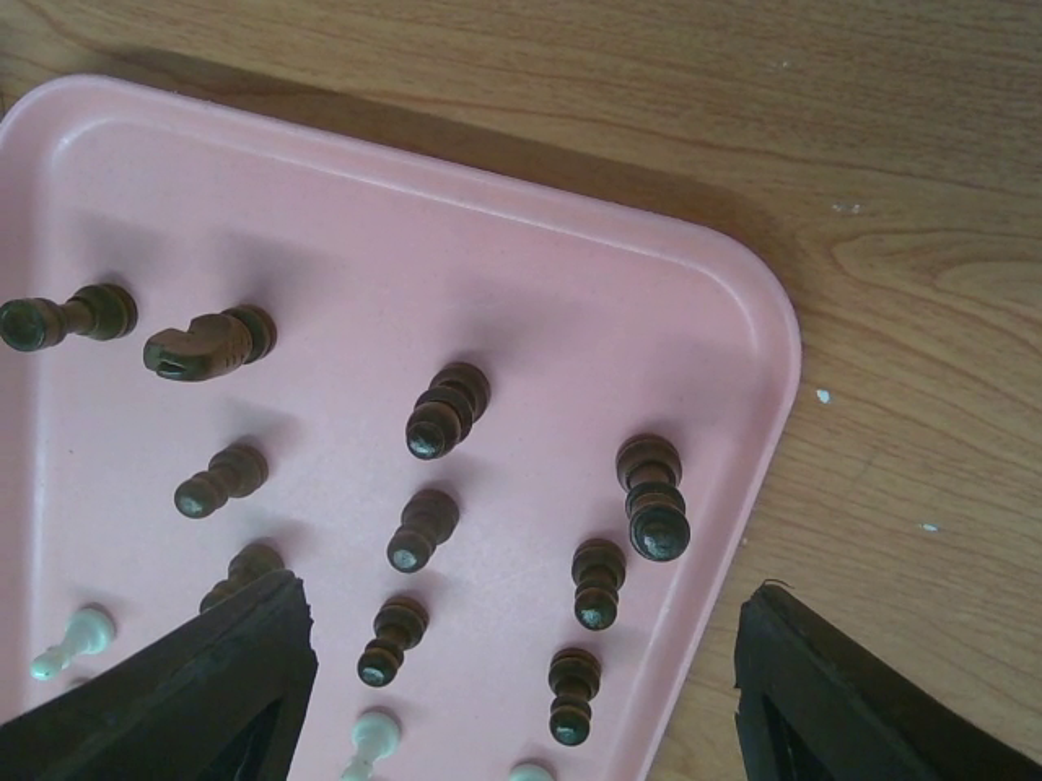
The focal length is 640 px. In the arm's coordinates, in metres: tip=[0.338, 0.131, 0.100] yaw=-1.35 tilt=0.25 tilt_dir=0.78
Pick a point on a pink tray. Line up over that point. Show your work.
Pink tray: pixel (612, 321)
Going straight down, the gripper lands at: (572, 439)
Offset right in the picture: about 0.010 m
Offset up in the picture: about 0.034 m
Picture right, in the arm's axes = (cos(yaw), sin(yaw)) = (cos(-1.35), sin(-1.35)) = (0.219, -0.976)
Picture up, in the arm's axes = (-sin(yaw), cos(yaw)) = (0.976, 0.219)
Move = offset right * picture right + offset up * picture up = 0.010 * (0.219, -0.976) + 0.034 * (0.976, 0.219) = (0.035, -0.002) m
Target = tip + move = (0.338, 0.131) + (0.035, -0.002) = (0.373, 0.129) m
Length of the move = sqrt(0.035^2 + (-0.002)^2) = 0.035 m
Lined up before the move (within 0.02 m)? 0.035 >= 0.02, so no
